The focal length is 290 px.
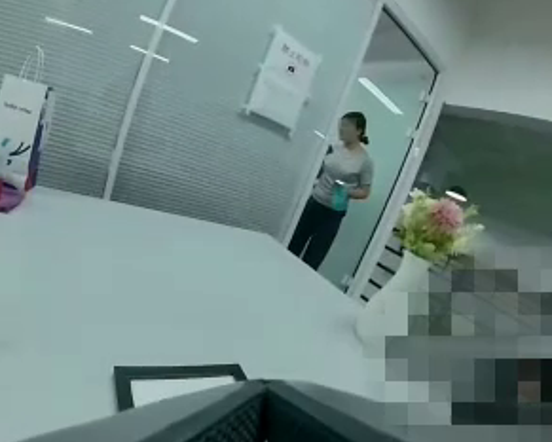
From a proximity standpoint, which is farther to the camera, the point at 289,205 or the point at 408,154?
the point at 408,154

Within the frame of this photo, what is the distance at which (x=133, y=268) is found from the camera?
19.44 inches

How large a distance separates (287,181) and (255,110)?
463 mm

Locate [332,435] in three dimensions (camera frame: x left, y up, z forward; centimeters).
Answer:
(-1.6, -5.9, 6.7)

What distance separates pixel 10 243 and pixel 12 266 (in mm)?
82

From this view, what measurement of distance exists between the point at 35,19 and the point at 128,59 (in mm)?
445

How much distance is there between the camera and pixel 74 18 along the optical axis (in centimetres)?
90.5

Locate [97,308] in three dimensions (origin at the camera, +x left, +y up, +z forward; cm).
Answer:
(24.8, -12.0, 34.6)

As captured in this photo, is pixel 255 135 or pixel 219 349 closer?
pixel 219 349

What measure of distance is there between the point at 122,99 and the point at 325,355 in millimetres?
1275

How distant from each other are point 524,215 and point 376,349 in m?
5.05

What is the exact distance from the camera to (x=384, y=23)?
5.697 feet

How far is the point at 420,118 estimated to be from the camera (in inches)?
86.78

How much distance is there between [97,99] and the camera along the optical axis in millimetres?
1070

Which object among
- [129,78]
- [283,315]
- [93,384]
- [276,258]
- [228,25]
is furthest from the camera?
[228,25]

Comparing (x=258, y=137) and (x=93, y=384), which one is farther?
(x=258, y=137)

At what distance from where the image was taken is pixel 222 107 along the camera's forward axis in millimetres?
1371

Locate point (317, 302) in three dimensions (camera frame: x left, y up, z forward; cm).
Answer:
(-10.1, -19.6, 66.7)

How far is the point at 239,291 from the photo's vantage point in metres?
0.57

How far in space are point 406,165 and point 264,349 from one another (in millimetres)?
2233

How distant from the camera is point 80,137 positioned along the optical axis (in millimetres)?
1083

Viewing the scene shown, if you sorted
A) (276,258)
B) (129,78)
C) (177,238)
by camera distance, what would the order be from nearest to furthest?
(177,238), (276,258), (129,78)

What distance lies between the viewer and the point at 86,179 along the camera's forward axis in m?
1.15
